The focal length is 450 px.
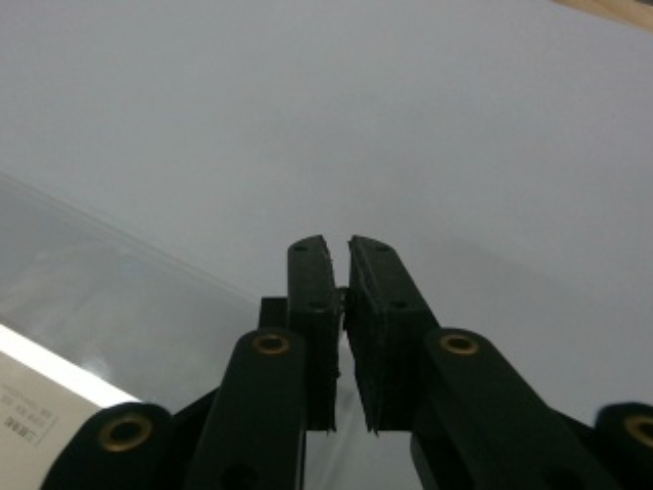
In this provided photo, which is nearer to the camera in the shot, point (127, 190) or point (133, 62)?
point (127, 190)

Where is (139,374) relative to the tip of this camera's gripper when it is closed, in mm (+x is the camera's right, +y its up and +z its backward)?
(-65, -37, -33)

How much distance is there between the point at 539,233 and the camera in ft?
0.598

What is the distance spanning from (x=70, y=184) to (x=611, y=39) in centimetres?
26.9

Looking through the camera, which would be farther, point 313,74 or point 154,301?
point 313,74

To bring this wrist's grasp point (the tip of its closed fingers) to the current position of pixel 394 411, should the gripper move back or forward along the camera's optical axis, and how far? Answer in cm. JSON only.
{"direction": "back", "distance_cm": 3.1}

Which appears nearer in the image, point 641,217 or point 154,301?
point 154,301

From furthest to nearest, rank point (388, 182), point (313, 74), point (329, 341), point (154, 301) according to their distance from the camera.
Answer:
point (313, 74) > point (388, 182) > point (154, 301) > point (329, 341)

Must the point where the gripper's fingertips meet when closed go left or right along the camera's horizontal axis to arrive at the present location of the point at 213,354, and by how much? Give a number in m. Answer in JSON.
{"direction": "left", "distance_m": 0.041}

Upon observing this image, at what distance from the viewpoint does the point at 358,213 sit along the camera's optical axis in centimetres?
18.0

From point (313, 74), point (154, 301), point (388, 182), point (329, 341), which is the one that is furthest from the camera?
point (313, 74)

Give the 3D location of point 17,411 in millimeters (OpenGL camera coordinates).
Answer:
(-100, -54, -137)

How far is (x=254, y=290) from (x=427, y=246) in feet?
0.227

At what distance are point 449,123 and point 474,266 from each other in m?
0.070

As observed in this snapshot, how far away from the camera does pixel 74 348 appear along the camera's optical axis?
147mm

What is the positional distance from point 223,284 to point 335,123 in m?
0.089

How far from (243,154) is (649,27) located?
9.22 inches

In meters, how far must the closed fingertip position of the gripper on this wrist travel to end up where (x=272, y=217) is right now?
0.070

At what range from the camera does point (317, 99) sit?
0.204 meters

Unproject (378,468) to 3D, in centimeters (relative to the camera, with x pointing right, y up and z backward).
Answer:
(1.6, -7.0, -14.0)

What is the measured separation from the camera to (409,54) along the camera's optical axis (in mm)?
221

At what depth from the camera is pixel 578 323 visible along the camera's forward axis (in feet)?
0.548

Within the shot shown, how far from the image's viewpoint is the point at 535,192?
0.626 ft

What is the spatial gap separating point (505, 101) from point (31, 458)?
0.768 feet

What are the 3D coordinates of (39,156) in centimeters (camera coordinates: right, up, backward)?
(-12.2, 3.8, -18.0)

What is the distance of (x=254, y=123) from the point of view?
195mm

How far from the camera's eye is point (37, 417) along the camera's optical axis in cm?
13.7
